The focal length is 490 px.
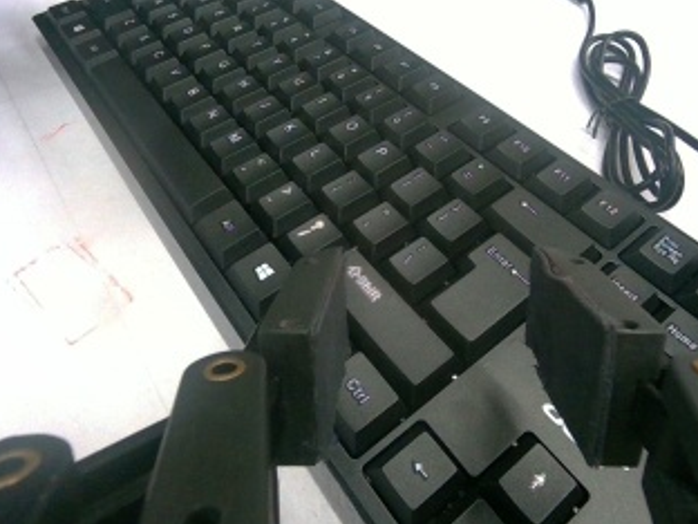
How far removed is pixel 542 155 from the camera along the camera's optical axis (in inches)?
6.52

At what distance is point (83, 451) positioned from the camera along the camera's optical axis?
0.144 m

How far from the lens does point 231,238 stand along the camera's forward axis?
0.159m

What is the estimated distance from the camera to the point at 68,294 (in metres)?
0.177

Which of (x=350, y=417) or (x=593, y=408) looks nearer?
(x=593, y=408)

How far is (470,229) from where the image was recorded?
0.490 feet

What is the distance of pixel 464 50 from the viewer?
24.9 cm

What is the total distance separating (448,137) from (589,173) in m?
0.051

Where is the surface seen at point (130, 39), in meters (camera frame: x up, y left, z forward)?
(0.105, 0.102, 0.238)

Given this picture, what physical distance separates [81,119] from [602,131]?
0.781 feet

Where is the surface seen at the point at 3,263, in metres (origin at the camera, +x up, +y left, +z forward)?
(0.000, 0.125, 0.189)

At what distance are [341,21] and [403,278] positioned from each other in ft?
0.507

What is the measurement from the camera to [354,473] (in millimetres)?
117

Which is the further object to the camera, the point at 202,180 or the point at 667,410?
the point at 202,180

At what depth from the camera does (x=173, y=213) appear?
0.577 ft

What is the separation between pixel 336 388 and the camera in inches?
3.50

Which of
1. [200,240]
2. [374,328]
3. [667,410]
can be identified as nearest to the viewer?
[667,410]

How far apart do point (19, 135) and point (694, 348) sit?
10.90 inches

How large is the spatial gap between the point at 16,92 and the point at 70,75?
38 millimetres

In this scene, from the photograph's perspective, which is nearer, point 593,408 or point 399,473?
point 593,408

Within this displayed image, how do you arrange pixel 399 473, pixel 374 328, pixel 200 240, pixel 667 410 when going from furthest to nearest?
1. pixel 200 240
2. pixel 374 328
3. pixel 399 473
4. pixel 667 410

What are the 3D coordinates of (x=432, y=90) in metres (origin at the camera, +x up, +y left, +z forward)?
(0.068, -0.034, 0.191)

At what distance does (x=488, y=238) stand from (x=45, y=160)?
0.191 m
